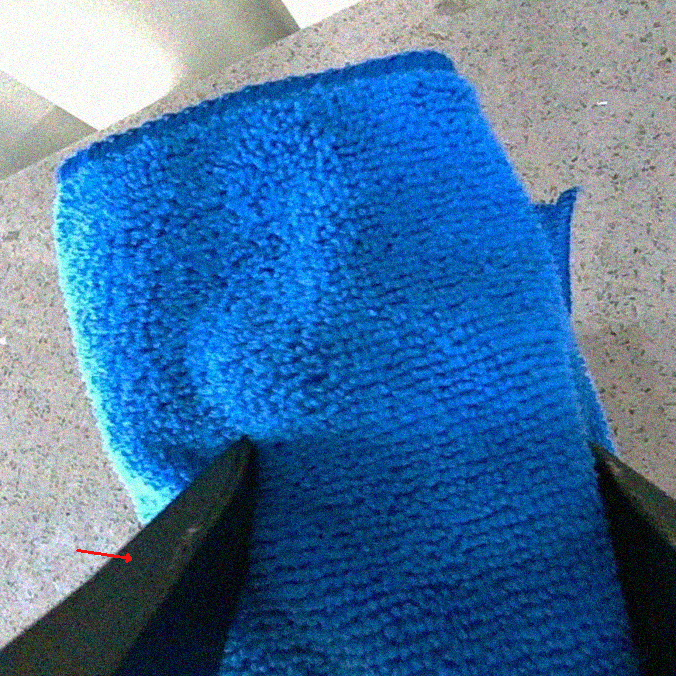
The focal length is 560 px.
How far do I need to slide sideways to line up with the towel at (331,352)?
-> Left 0.014 m.
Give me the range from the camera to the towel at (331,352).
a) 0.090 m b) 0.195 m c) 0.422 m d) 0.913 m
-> a
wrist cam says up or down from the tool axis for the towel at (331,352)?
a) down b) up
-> b
